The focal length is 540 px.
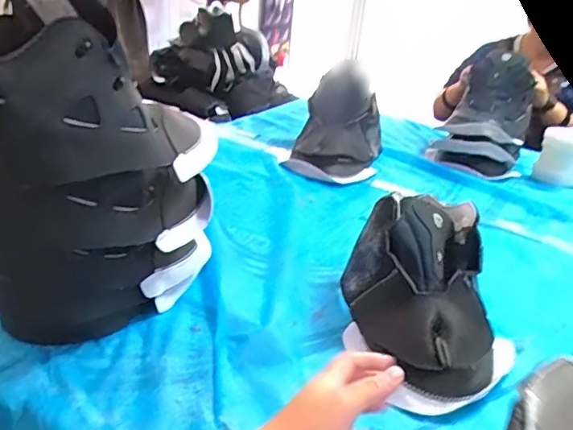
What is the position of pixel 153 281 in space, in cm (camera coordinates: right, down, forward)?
(-15.8, 7.9, 64.2)

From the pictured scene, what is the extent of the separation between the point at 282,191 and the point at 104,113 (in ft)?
1.85

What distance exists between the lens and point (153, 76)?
210.7 centimetres

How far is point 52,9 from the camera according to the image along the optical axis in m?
0.51

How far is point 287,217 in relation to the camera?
926 mm

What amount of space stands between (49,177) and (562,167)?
3.537 feet

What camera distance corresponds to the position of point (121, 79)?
19.83 inches

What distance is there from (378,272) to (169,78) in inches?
69.04

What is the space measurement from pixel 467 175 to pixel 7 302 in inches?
37.52

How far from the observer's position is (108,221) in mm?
531

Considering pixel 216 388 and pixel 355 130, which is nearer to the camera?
pixel 216 388

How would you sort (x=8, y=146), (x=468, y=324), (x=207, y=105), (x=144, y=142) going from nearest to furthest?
(x=8, y=146) → (x=144, y=142) → (x=468, y=324) → (x=207, y=105)

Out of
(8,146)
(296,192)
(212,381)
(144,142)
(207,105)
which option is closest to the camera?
(8,146)

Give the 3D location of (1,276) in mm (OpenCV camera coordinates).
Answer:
(-277, 60, 526)

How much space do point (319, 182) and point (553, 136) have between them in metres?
0.53

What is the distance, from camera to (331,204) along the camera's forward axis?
0.98 metres

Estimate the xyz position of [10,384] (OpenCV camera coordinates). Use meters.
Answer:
(-0.278, 0.171, 0.546)

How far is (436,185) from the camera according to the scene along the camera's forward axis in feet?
3.68

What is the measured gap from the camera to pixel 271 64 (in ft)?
8.38

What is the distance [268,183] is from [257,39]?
1658 millimetres

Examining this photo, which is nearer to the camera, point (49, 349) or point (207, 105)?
point (49, 349)

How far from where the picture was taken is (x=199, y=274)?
72.0 centimetres

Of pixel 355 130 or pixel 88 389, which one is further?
pixel 355 130
